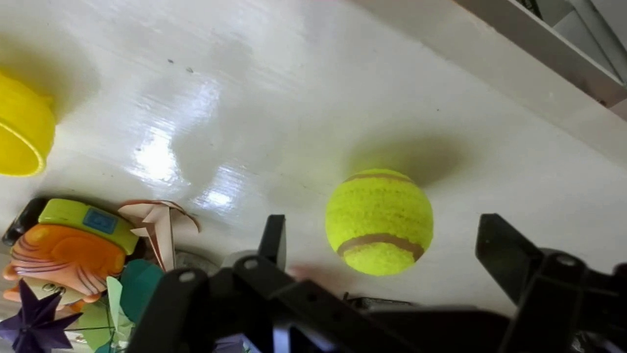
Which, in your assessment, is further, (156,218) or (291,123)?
(156,218)

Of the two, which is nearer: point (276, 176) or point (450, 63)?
point (450, 63)

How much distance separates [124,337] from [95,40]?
0.585ft

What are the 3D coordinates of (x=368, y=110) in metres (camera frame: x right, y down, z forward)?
(0.027, -0.036, 0.189)

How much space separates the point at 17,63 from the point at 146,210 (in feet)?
0.44

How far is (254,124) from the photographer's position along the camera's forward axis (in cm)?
20.6

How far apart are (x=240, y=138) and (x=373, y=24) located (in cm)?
10.5

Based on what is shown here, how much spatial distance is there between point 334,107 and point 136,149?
137 millimetres

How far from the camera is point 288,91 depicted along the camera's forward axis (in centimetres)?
18.4

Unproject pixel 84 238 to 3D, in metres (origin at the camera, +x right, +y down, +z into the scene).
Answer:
(-0.179, 0.046, 0.279)

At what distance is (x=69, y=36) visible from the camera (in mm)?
169

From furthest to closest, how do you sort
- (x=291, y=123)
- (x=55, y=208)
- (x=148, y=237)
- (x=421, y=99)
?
(x=148, y=237) → (x=55, y=208) → (x=291, y=123) → (x=421, y=99)

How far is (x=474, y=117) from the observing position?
0.612ft

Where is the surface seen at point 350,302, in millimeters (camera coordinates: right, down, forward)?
(42, 149, 433)

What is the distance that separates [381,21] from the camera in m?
0.15

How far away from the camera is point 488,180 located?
228mm

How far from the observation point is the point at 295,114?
19.7cm

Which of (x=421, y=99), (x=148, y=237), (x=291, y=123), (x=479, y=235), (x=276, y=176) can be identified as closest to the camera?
(x=479, y=235)

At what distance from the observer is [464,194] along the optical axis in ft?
0.80

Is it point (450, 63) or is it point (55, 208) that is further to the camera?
point (55, 208)

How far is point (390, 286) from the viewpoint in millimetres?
395

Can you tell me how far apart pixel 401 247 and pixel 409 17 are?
4.33 inches

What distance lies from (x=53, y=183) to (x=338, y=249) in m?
0.23
